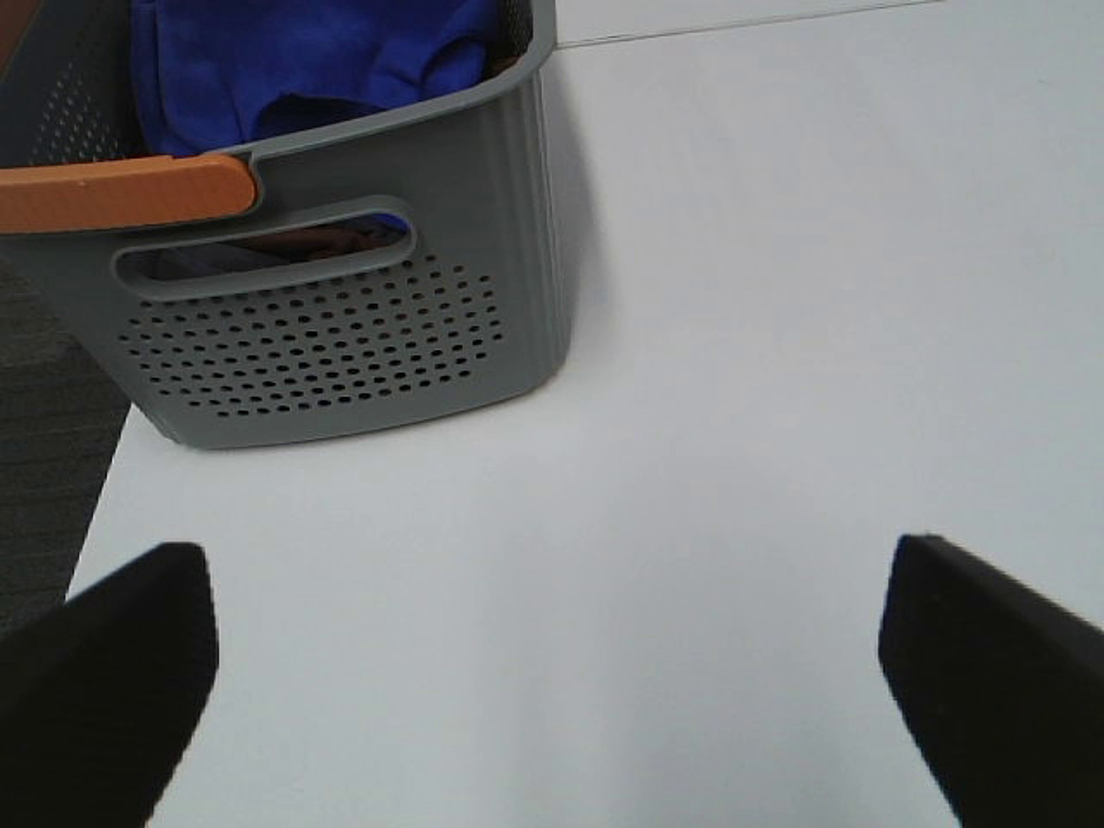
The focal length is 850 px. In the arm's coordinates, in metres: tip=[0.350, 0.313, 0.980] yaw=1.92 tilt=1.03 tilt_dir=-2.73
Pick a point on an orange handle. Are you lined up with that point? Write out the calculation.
Orange handle: at (131, 188)
Going straight down, the gripper lands: below the image
Gap right in the image: about -0.155 m
Gap up in the image: about 0.194 m
Image right, in the arm's axes = (cos(yaw), sin(yaw)) = (cos(1.92), sin(1.92)) = (-0.342, 0.940)
Image up, in the arm's axes = (-sin(yaw), cos(yaw)) = (-0.940, -0.342)
Move = gap right * image right + gap up * image up = -0.155 * (-0.342, 0.940) + 0.194 * (-0.940, -0.342) = (-0.129, -0.212) m
Goal = tip + move = (0.350, 0.313) + (-0.129, -0.212) = (0.221, 0.101) m
Length of the move = sqrt((-0.129)^2 + (-0.212)^2) = 0.248 m
Lined up (within 0.02 m)? 0.248 >= 0.02, so no
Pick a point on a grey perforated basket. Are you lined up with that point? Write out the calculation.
Grey perforated basket: at (347, 328)
Going straight down, the gripper lands: below the image
Gap right in the image: about -0.107 m
Gap up in the image: about 0.209 m
Image right, in the arm's axes = (cos(yaw), sin(yaw)) = (cos(1.92), sin(1.92)) = (-0.342, 0.940)
Image up, in the arm's axes = (-sin(yaw), cos(yaw)) = (-0.940, -0.342)
Move = gap right * image right + gap up * image up = -0.107 * (-0.342, 0.940) + 0.209 * (-0.940, -0.342) = (-0.160, -0.172) m
Goal = tip + move = (0.350, 0.313) + (-0.160, -0.172) = (0.190, 0.141) m
Length of the move = sqrt((-0.160)^2 + (-0.172)^2) = 0.235 m
Lined up (within 0.02 m)? 0.235 >= 0.02, so no
